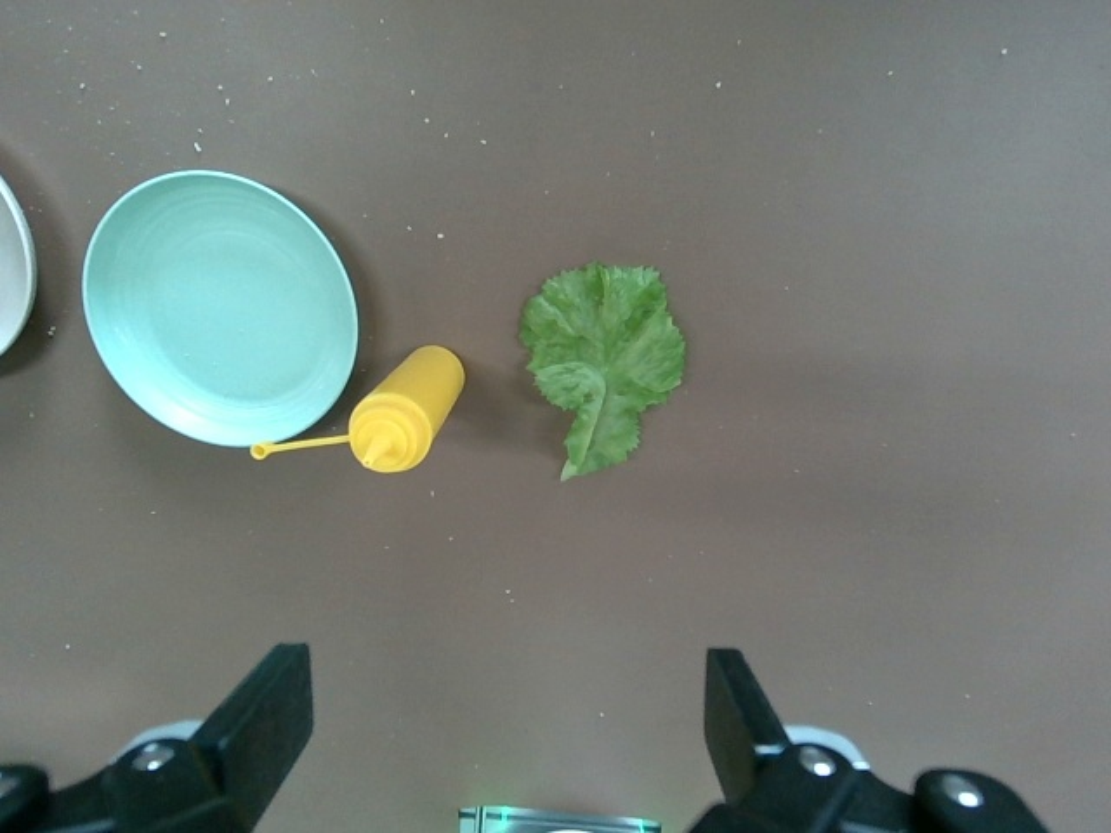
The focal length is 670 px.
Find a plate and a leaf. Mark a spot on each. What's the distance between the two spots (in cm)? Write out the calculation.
Plate: pixel (221, 316), depth ≈ 49.7 cm
Leaf: pixel (599, 334), depth ≈ 49.0 cm
Difference across the image ≈ 28.1 cm
Depth difference = 49.7 − 49.0 = 0.7 cm
Total distance = √(difference across the image² + depth difference²) = √(28.1² + 0.7²) = 28.1 cm
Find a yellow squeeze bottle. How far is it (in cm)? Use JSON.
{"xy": [394, 424], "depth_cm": 36.7}
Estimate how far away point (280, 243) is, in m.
0.476
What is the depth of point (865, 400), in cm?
51.0
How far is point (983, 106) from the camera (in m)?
0.445
